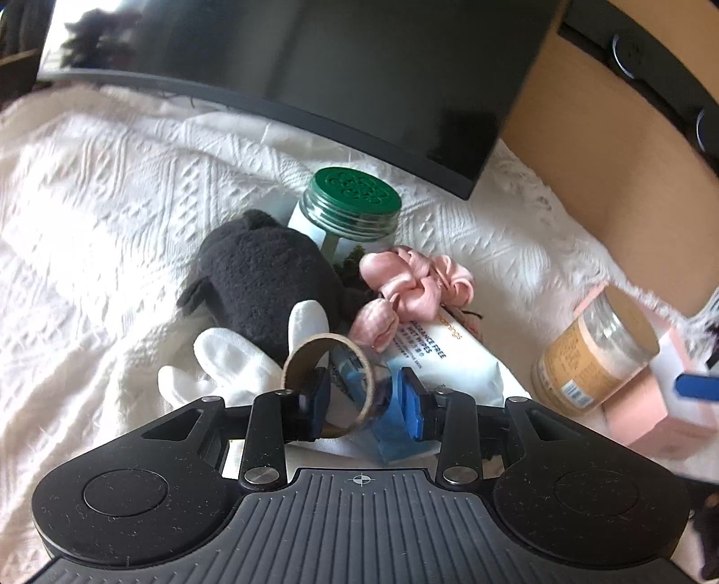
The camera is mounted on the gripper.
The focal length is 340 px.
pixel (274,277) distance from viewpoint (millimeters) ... 161
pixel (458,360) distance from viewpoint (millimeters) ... 173
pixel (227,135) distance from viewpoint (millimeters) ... 277
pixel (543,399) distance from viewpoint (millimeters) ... 247
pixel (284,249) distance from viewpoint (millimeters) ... 168
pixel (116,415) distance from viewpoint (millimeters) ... 133
